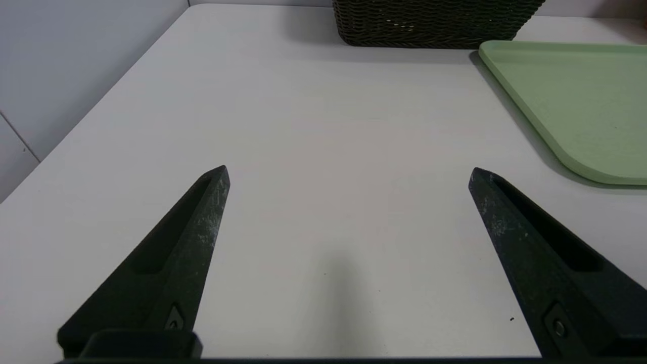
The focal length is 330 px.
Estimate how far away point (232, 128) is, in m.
0.295
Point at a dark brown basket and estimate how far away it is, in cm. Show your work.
Location: (378, 23)
Endpoints: (336, 24), (523, 24)
Size in the image = 523 − 336 = 187 px
Real size ≈ 23.9 cm
Distance from the camera = focal length × real size ÷ size in the image = 330 × 23.9 ÷ 187 = 42.2 cm
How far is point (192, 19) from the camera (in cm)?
49.5
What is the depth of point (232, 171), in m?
0.255
